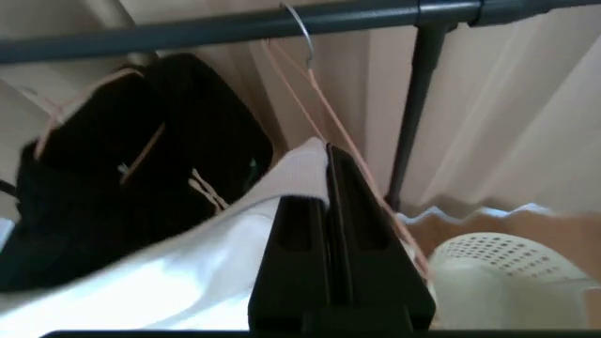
(1) Depth-wise, which is further back, the spot at column 343, row 93 or the spot at column 158, row 88? Reply in plain English.
Solution: Of the spot at column 343, row 93 and the spot at column 158, row 88, the one sitting further away is the spot at column 343, row 93.
(2) What is the depth value of the spot at column 457, row 216? Reply in plain English.
Solution: The distance from the camera to the spot at column 457, row 216 is 128.5 centimeters.
(3) Depth of the spot at column 473, row 299 from the viewer? Reply in plain English.
Solution: The spot at column 473, row 299 has a depth from the camera of 113.6 centimeters.
